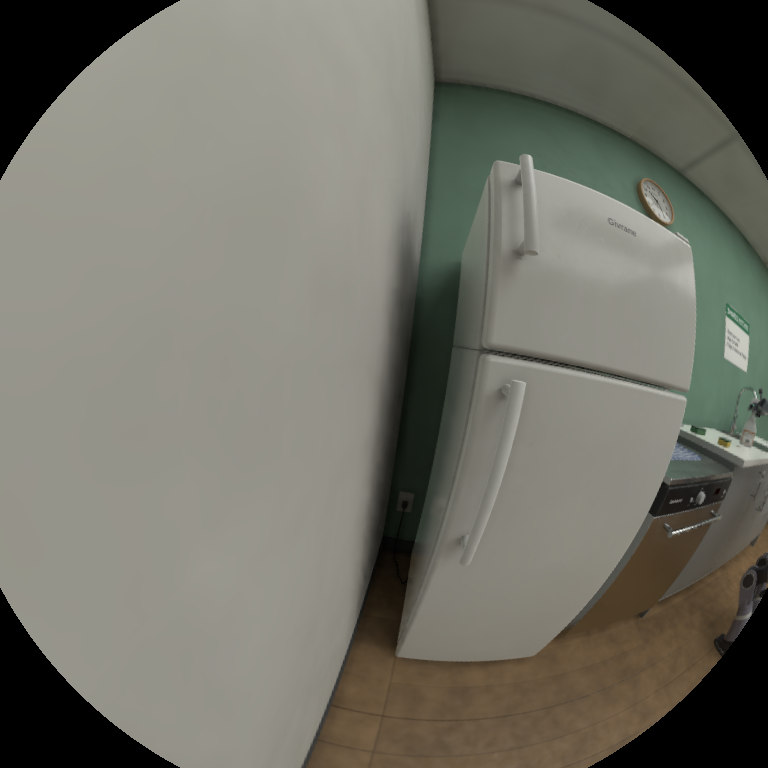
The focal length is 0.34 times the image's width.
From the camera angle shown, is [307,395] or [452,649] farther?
[452,649]

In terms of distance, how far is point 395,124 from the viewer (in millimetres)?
258

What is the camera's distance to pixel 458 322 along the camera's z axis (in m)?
0.84

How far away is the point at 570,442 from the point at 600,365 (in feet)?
0.48

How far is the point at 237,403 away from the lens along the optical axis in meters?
0.10

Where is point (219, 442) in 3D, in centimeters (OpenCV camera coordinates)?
(-6.9, 2.4, 9.3)

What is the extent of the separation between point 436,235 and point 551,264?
733 millimetres

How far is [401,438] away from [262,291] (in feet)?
3.40

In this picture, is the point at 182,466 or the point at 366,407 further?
the point at 366,407

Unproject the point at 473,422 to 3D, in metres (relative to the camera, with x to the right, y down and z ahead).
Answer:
(0.145, 0.063, 0.406)

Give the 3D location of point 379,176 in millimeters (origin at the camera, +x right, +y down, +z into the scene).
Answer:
(-5, -249, 246)

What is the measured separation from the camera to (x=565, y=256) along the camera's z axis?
1.077 feet

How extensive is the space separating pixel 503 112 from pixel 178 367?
1722 mm

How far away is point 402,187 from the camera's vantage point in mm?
392

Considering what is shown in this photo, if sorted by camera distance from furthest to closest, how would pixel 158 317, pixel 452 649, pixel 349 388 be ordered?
pixel 452 649, pixel 349 388, pixel 158 317

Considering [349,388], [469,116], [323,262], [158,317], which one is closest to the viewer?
[158,317]

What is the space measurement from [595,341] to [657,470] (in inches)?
14.79

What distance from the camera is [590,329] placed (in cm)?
34.0

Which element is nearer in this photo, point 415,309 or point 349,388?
point 349,388

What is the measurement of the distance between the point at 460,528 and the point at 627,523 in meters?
0.44

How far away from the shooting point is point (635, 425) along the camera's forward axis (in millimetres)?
341

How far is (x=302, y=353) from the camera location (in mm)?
161

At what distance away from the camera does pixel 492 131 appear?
2.560 ft
